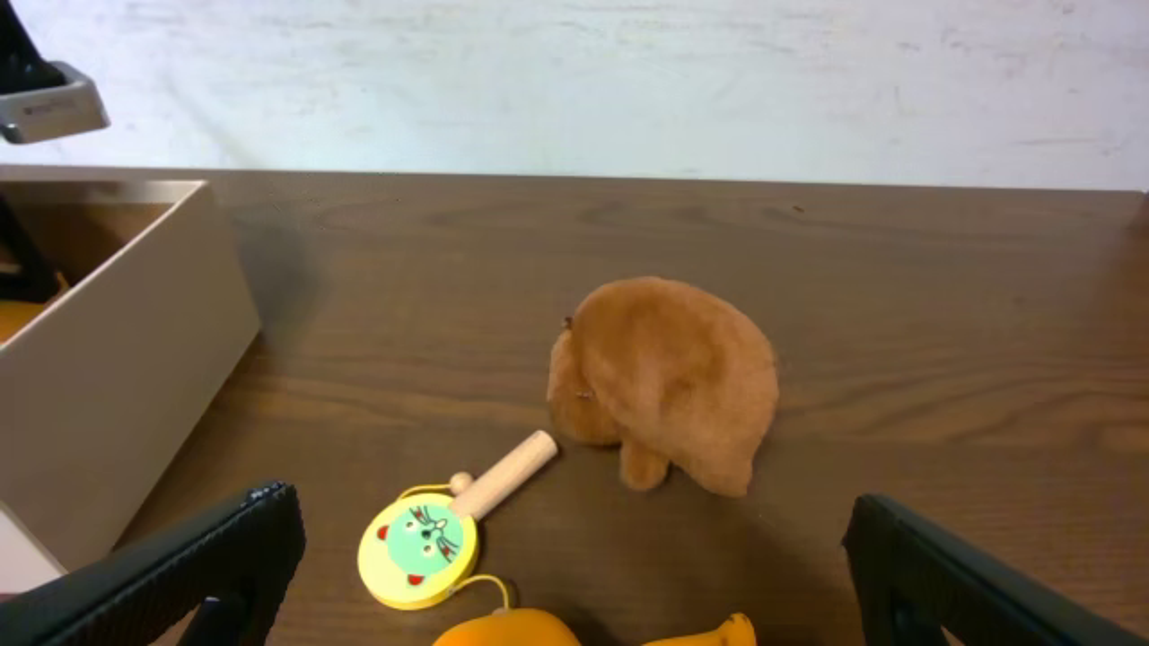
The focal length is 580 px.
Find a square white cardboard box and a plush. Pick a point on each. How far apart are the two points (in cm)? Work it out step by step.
Square white cardboard box: pixel (117, 365), depth ≈ 24.9 cm
Plush: pixel (665, 377), depth ≈ 24.6 cm
Offset in the image plane ≈ 23.5 cm
Depth offset = 24.9 - 24.6 = 0.3 cm
Total distance = √(offset in the image plane² + depth offset²) = √(23.5² + 0.3²) = 23.5 cm
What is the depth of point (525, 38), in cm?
52.3
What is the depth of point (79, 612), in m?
0.060
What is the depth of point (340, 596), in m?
0.235
